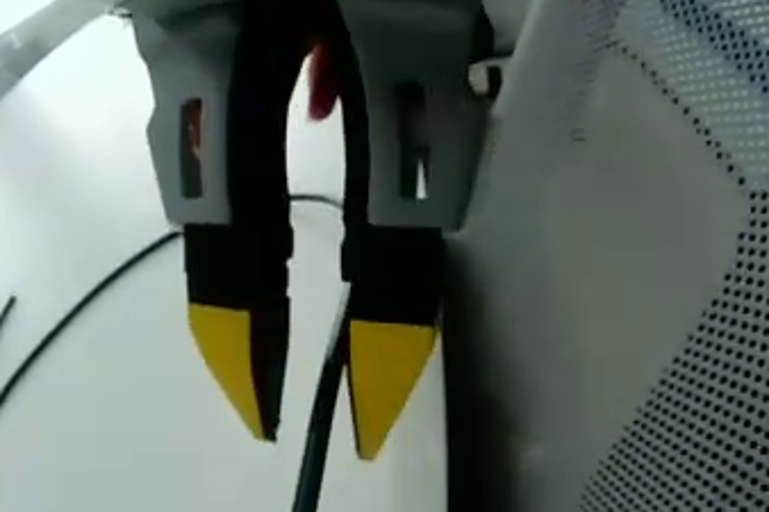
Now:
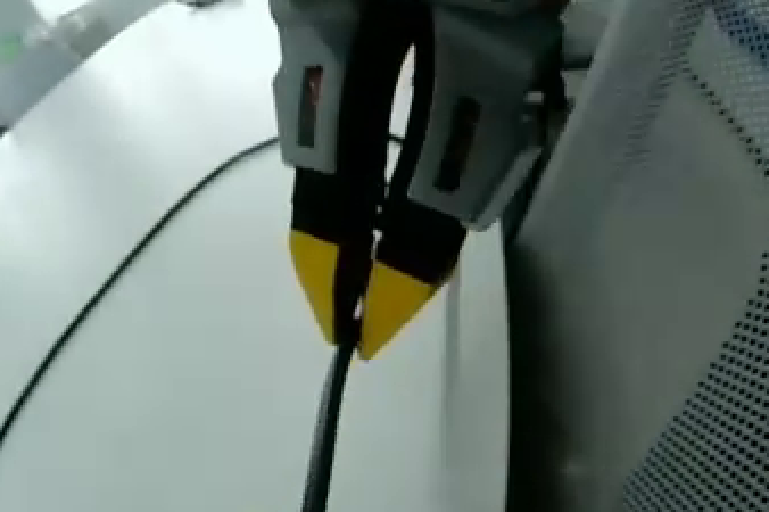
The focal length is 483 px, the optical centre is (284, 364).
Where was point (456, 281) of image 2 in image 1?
hidden
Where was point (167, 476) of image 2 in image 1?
[116, 500]
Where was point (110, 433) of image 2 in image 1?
[57, 459]
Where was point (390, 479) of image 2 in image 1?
[338, 486]
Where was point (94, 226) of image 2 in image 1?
[32, 249]
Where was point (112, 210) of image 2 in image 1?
[49, 231]
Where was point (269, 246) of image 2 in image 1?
hidden
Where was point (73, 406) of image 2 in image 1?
[20, 434]
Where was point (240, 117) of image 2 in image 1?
hidden
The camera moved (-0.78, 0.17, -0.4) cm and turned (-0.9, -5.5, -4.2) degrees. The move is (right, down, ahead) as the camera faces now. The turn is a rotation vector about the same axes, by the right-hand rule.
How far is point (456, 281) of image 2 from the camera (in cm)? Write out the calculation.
In image 1: hidden, so can't triangulate
Depth by eye ≈ 27.3 cm
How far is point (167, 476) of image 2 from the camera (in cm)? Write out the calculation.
In image 1: (116, 500)
Lens distortion: too large to triangulate
Depth by eye ≈ 26.7 cm
